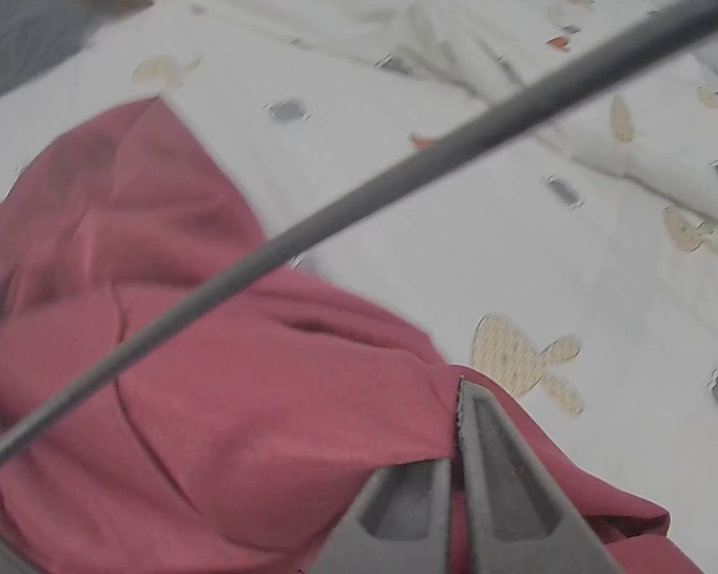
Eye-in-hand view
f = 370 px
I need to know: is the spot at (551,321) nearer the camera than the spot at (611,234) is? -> yes
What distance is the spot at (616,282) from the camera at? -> 262 millimetres
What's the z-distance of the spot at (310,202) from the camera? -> 291 millimetres
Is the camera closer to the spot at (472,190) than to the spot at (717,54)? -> yes
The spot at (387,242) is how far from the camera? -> 274 millimetres
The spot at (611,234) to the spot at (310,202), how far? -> 266 millimetres
